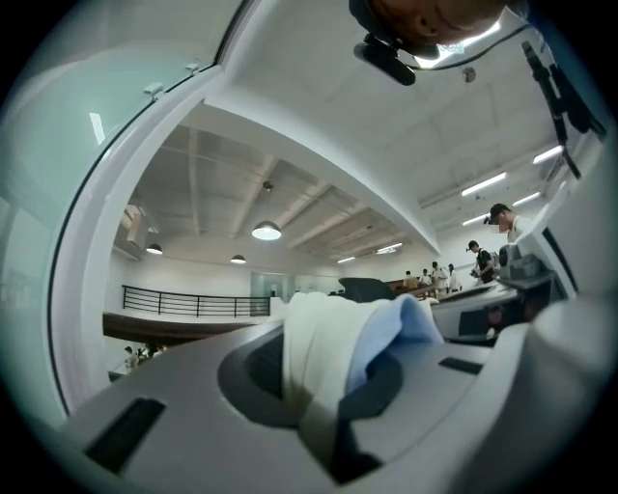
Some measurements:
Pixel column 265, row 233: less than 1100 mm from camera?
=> no
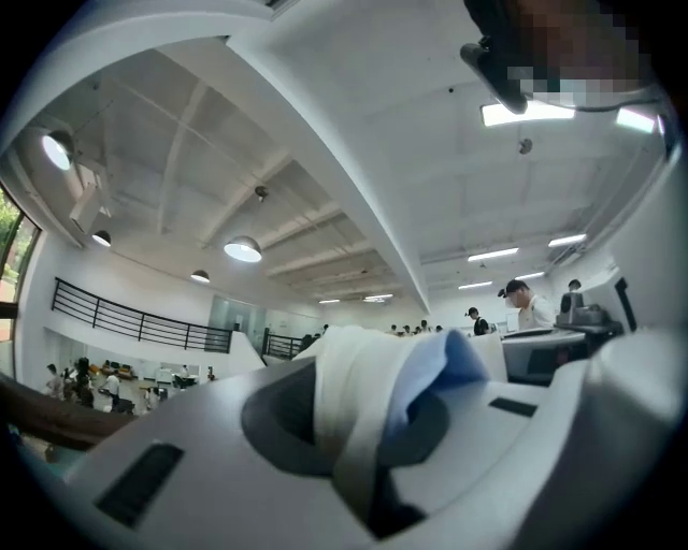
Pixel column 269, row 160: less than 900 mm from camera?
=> no
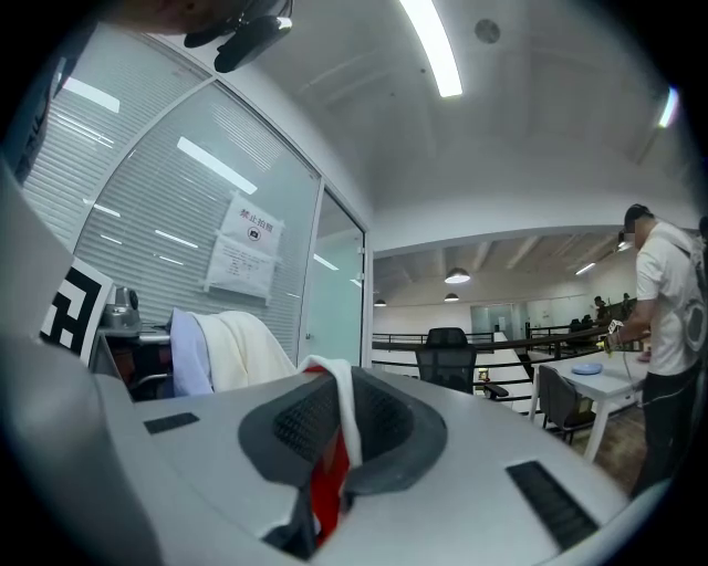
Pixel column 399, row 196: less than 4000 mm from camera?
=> yes
